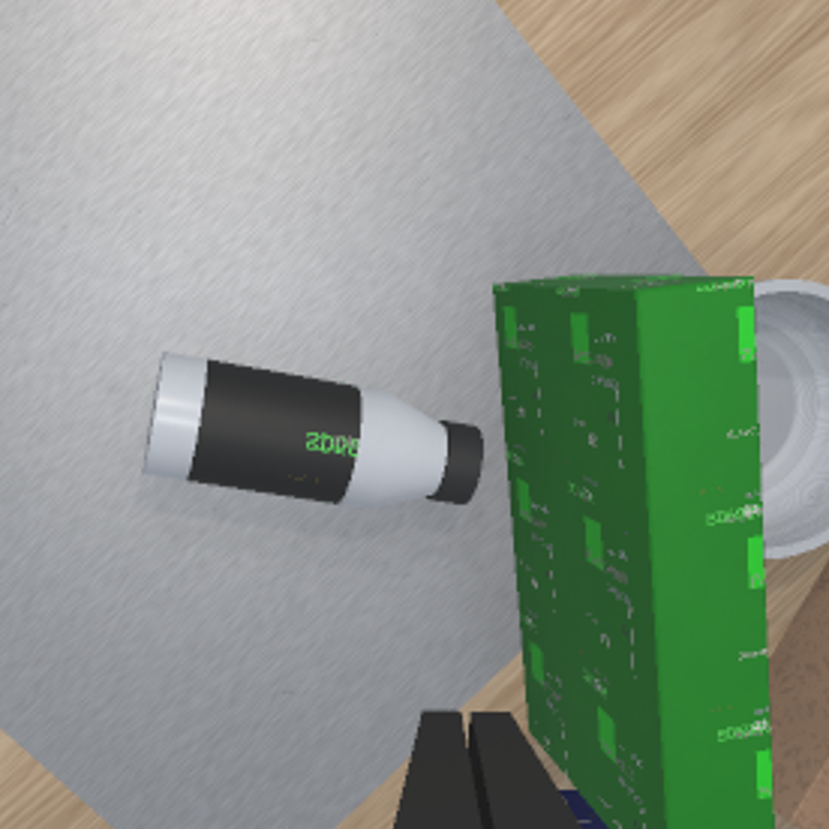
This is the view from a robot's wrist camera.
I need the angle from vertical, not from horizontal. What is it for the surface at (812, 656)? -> 0°.
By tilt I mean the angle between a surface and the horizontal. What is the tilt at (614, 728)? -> 90°.
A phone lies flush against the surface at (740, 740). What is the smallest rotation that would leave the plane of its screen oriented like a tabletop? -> 0°.
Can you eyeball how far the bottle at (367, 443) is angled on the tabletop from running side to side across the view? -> 12°.
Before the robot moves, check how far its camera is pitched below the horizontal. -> 74°.
